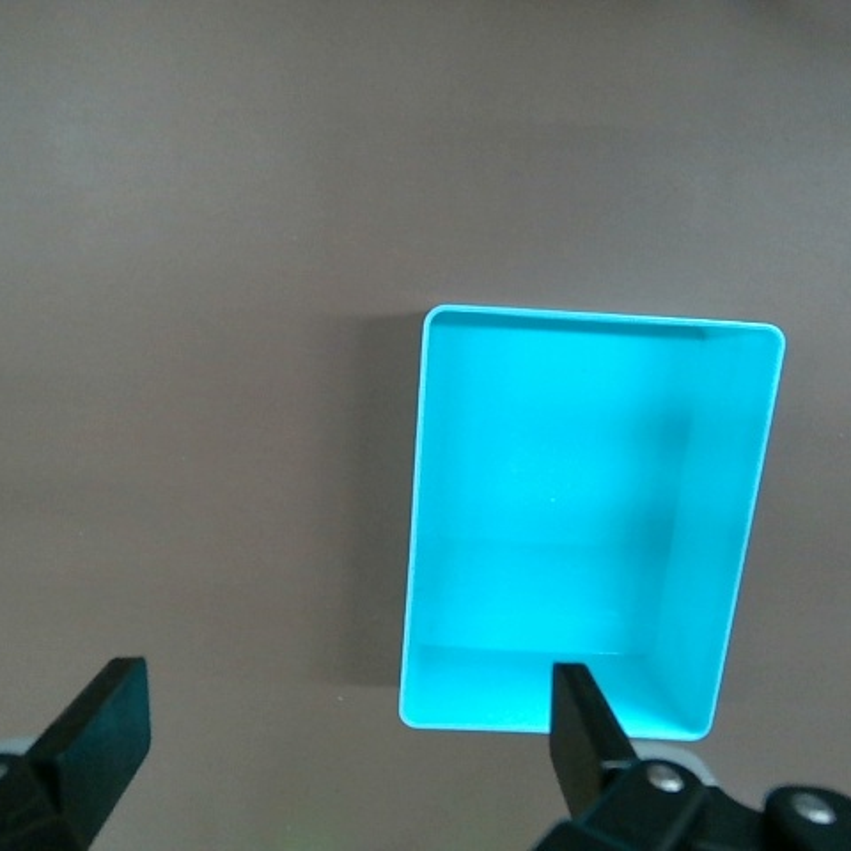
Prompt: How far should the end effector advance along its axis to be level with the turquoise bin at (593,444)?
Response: Around 408 millimetres to go.

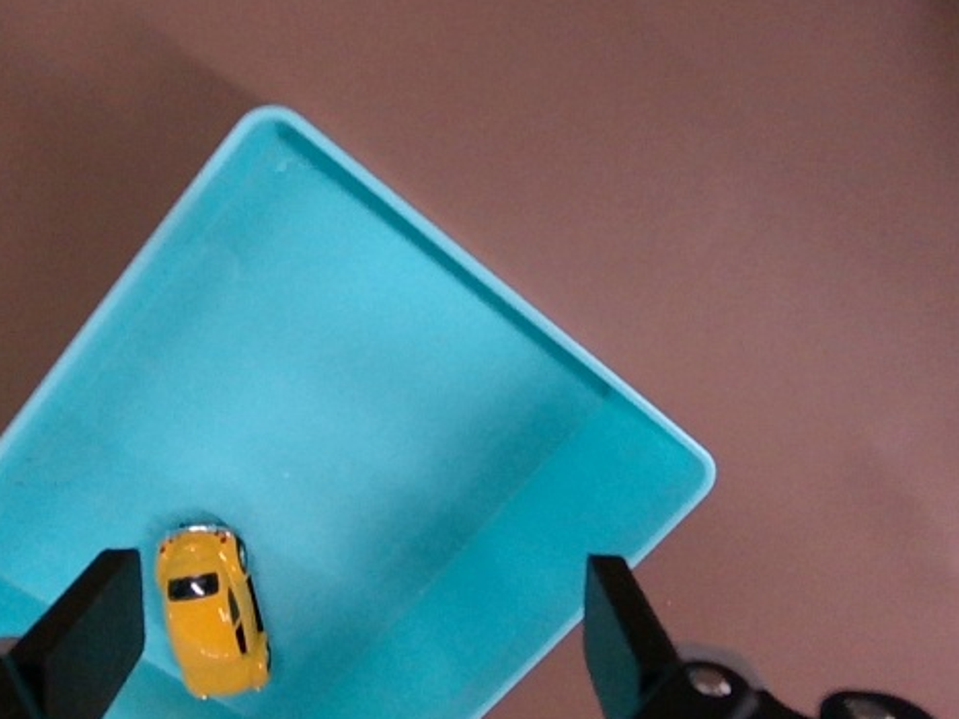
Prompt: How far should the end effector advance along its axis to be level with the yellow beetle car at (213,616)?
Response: Around 206 millimetres to go.

